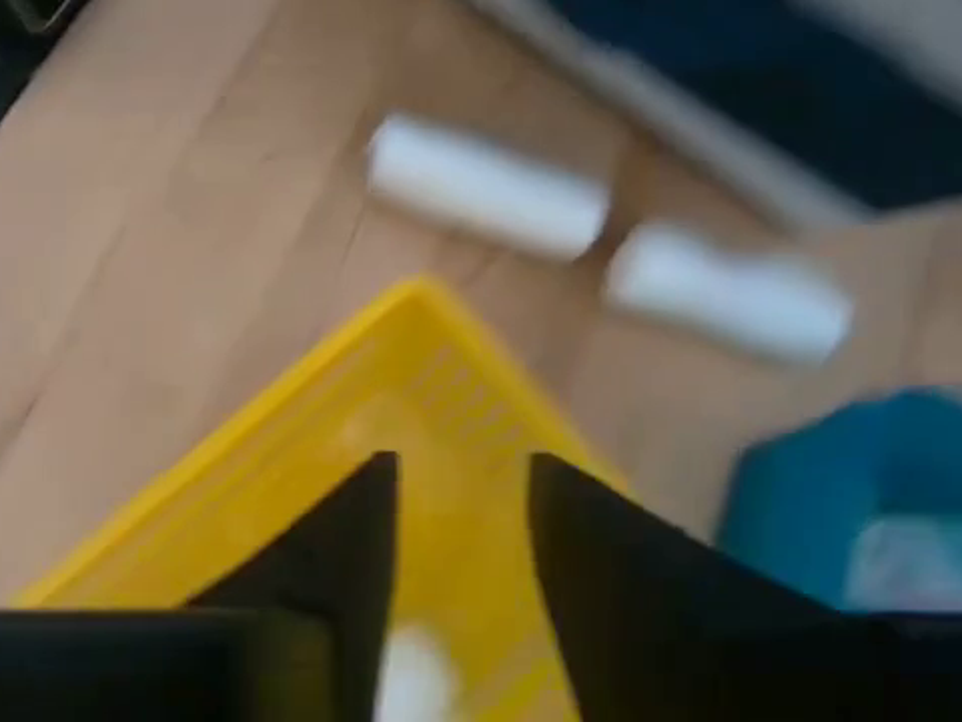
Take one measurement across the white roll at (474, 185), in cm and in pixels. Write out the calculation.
Actual size: about 8.1 cm
Endpoints: (369, 148), (600, 229)
Apparent size = sqrt((600 - 369)^2 + (229 - 148)^2) = 245 px
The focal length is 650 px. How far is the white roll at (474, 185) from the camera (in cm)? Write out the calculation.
Depth = focal length * actual size / apparent size = 650 * 8.1 / 245 = 21.5 cm
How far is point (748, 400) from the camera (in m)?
0.234
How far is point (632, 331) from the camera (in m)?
0.233
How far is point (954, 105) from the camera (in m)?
0.161
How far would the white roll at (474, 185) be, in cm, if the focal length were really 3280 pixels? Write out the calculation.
Depth = focal length * actual size / apparent size = 3280 * 8.1 / 245 = 108.4 cm
